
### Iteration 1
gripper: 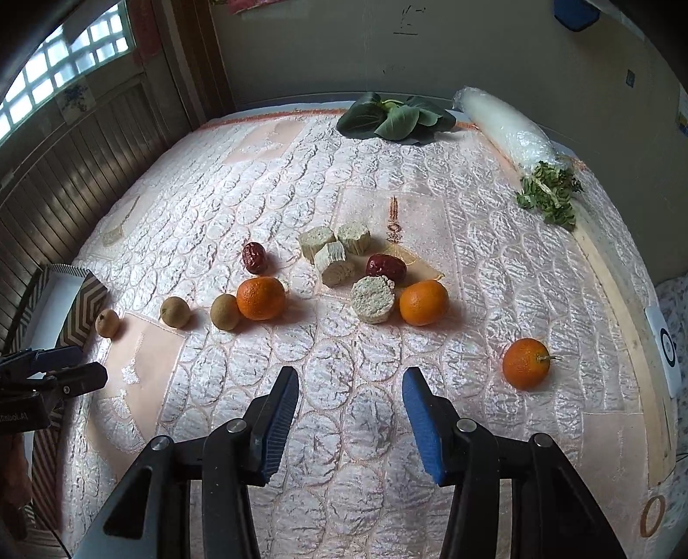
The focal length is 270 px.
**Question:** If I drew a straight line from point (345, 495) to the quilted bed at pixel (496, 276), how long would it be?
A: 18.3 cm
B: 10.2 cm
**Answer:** A

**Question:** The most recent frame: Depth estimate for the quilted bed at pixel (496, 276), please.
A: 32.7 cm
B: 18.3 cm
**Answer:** B

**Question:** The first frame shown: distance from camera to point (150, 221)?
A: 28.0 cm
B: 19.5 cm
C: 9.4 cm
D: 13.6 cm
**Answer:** A


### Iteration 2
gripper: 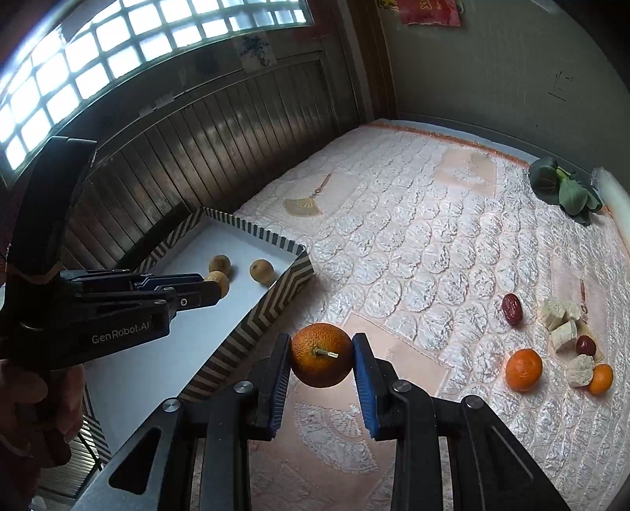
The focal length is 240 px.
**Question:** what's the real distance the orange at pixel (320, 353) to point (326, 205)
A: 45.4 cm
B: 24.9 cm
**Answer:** B


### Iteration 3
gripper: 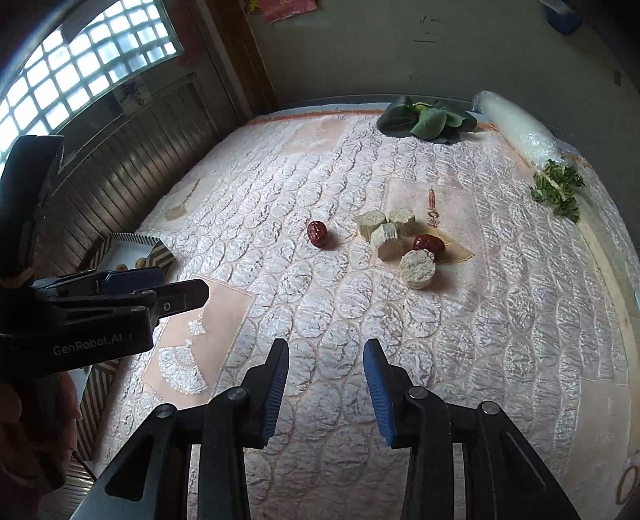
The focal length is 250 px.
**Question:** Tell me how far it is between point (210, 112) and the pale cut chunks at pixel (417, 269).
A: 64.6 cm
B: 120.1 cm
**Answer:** A


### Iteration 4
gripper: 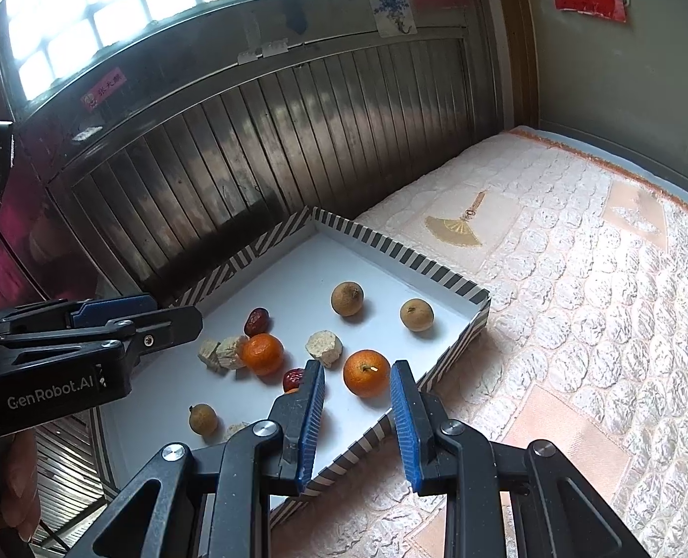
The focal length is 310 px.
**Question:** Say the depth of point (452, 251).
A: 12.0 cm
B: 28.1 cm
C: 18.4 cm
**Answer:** B

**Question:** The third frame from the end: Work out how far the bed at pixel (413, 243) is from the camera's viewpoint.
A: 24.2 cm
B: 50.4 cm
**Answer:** A

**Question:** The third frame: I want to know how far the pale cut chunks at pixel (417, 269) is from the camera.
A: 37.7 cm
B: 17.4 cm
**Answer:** B

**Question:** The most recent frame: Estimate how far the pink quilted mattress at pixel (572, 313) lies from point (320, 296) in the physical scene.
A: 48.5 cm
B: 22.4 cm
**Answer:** B

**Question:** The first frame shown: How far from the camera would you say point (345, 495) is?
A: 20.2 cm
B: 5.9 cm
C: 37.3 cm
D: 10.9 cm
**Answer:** D

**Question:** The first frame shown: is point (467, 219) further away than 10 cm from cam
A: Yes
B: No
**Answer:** A

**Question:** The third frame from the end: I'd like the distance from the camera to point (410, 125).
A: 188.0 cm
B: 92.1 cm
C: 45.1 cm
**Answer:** C

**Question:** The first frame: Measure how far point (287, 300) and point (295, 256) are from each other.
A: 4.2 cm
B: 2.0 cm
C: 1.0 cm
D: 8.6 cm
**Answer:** A

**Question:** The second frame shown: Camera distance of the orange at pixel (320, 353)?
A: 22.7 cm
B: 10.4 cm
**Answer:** B

